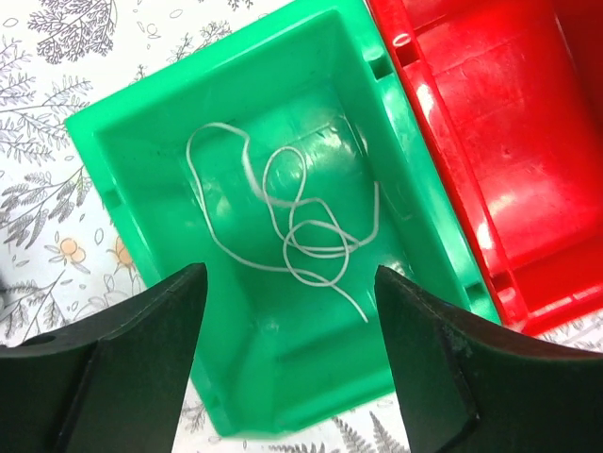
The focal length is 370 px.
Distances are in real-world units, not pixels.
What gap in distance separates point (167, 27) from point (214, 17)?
0.092ft

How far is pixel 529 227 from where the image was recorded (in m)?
0.207

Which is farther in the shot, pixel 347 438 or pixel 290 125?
pixel 347 438

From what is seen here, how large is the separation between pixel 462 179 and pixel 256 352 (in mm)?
135

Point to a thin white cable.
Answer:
(301, 222)

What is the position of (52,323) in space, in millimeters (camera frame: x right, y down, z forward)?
(-156, 60, 235)

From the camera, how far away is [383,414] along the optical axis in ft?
0.749

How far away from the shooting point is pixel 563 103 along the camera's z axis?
0.199 meters

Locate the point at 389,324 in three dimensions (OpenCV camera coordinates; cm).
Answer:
(3.3, 3.3, 12.9)

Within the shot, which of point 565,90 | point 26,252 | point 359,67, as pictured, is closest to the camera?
point 359,67

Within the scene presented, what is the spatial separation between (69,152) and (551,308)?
27.4 cm

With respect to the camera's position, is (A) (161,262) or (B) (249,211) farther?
(B) (249,211)

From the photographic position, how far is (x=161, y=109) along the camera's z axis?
144 mm

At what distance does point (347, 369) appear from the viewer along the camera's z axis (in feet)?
0.634

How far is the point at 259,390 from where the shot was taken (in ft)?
0.592

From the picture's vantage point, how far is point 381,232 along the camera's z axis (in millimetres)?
211

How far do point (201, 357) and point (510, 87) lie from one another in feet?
0.683

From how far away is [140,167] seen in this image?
0.162 m
